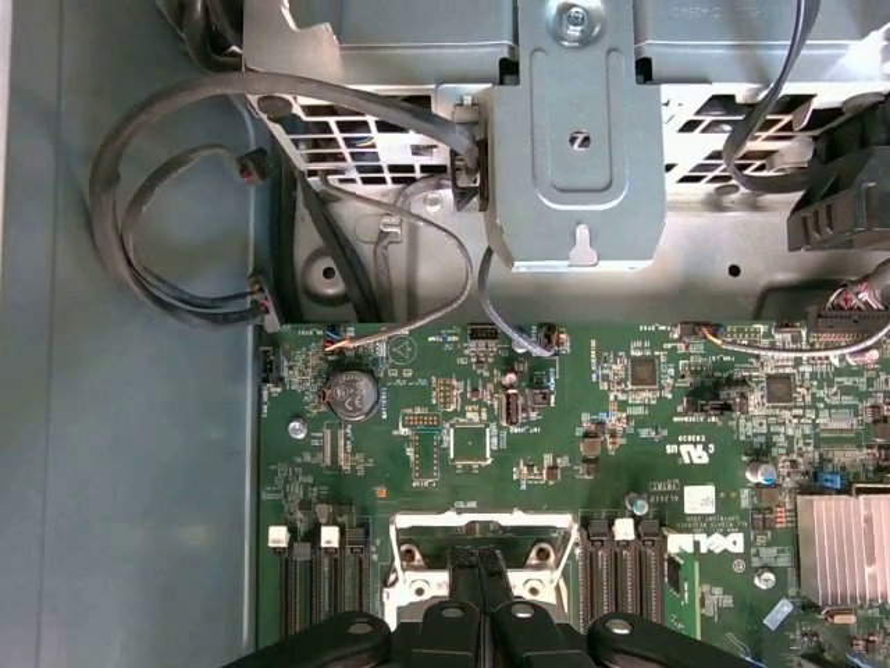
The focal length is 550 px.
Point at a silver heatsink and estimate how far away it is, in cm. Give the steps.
Position in the image: (842, 544)
Endpoints: (842, 496), (842, 606)
Size in the image = 606 - 496 = 110 px
Actual size ≈ 4.4 cm
Distance from the camera = focal length * actual size / size in the image = 550 * 4.4 / 110 = 22.0 cm
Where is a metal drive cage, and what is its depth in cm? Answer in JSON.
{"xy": [577, 139], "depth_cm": 15.6}
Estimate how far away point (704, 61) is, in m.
0.160
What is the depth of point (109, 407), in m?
0.133
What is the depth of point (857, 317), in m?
0.230
